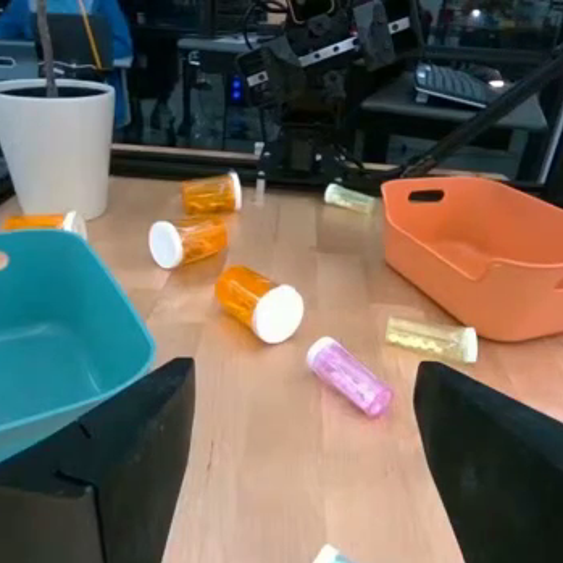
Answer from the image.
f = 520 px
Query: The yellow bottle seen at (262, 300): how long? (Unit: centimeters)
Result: It measures roughly 7.9 cm.
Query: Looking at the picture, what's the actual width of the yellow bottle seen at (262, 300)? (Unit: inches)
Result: roughly 1.6 in
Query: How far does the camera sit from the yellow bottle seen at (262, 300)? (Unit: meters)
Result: Close to 0.410 m.
